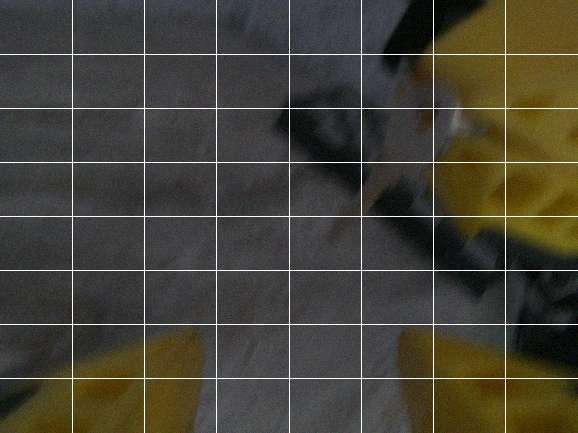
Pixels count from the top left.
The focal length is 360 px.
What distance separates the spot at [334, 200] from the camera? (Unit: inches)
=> 17.4
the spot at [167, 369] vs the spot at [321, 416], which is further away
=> spot at [321, 416]
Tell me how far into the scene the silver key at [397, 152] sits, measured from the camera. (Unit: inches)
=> 2.6
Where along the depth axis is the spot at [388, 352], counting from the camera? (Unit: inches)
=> 12.5
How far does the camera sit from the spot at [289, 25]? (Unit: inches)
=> 29.1
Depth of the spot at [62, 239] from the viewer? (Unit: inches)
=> 10.4
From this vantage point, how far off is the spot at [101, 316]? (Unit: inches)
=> 9.4
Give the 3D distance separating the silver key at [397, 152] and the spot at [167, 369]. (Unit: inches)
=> 2.4
